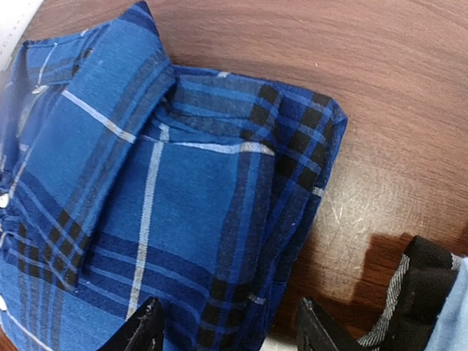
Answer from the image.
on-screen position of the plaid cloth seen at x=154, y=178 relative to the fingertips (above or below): above
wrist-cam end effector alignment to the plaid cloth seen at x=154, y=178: 3 centimetres left, then 5 centimetres up
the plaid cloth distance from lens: 9 centimetres
